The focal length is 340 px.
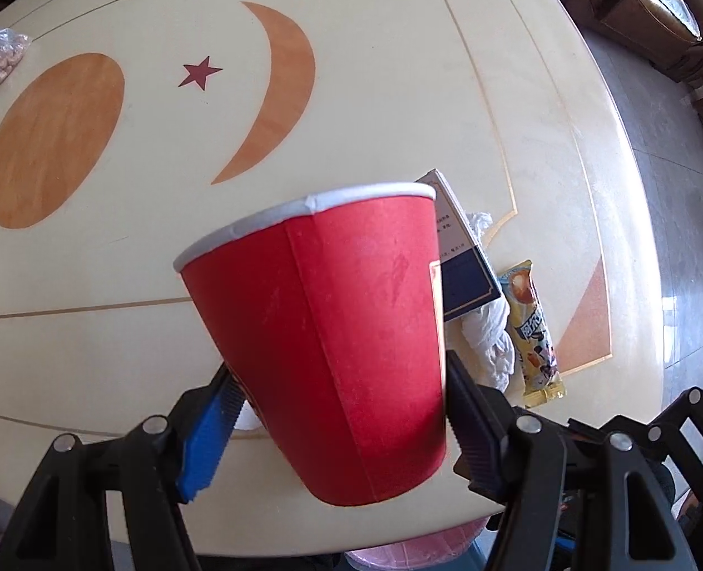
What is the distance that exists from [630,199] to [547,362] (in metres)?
0.224

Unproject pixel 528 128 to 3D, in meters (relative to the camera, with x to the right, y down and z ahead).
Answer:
(0.163, -0.142, 0.260)

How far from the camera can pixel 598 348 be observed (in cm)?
25.2

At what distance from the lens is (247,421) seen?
21.7cm

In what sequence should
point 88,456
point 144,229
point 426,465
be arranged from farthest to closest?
1. point 144,229
2. point 426,465
3. point 88,456

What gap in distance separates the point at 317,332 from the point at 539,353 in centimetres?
20.5

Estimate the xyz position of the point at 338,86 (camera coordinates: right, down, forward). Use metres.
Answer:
(-0.009, -0.160, 0.243)

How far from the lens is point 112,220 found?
21.7 centimetres

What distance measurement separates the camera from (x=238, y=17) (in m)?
0.240

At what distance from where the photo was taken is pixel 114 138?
220 millimetres

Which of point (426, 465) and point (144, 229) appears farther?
point (144, 229)

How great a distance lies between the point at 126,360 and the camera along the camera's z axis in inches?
8.30

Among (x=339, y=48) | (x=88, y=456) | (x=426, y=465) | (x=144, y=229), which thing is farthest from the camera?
(x=339, y=48)

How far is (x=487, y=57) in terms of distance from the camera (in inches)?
10.34

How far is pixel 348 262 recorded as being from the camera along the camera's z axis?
0.076 m

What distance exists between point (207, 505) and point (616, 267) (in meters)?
0.417

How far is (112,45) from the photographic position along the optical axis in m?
0.225

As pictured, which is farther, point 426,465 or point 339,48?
point 339,48

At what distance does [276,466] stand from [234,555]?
106 millimetres

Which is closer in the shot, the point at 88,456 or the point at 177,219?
the point at 88,456

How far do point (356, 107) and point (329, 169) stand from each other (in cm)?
5.9

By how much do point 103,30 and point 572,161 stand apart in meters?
0.520

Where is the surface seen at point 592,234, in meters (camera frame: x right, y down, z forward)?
(0.224, -0.045, 0.259)
